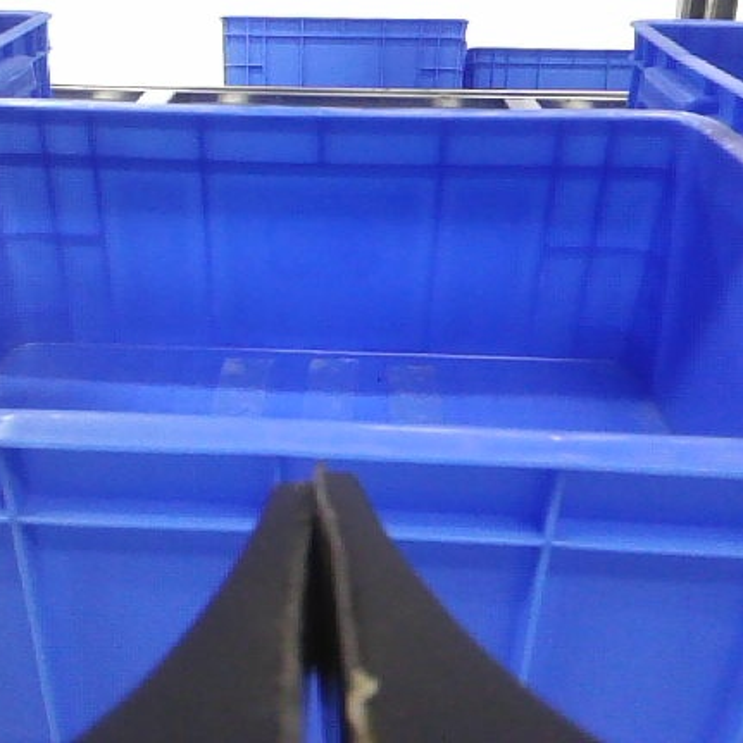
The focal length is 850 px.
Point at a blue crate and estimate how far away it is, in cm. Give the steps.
Pixel: (266, 52)
Endpoints: (224, 51), (464, 54)
Span in pixels = sqrt((464 - 224)^2 + (54 - 51)^2) = 240 px
Physical span: about 42.4 cm
Depth = focal length * physical span / span in pixels = 850 * 42.4 / 240 = 150.2 cm
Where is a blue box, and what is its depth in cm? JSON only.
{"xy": [735, 57], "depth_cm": 76.7}
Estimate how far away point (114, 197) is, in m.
0.512
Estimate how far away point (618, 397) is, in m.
0.509
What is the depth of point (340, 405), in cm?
50.4
